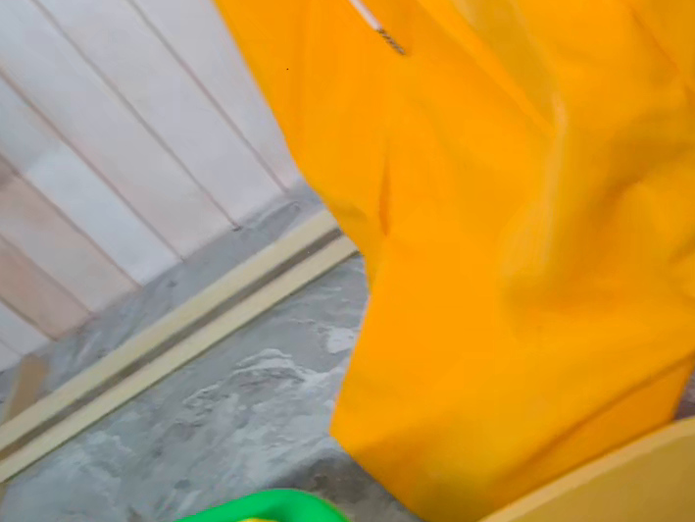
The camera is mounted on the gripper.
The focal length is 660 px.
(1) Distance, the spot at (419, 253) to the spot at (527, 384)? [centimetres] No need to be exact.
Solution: approx. 12cm
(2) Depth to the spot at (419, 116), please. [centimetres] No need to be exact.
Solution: approx. 39cm
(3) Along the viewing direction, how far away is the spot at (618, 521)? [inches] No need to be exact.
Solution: approx. 10in
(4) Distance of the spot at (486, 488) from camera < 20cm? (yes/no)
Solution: no
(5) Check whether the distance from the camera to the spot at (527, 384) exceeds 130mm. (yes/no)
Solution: yes
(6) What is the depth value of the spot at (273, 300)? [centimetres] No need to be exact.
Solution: approx. 54cm
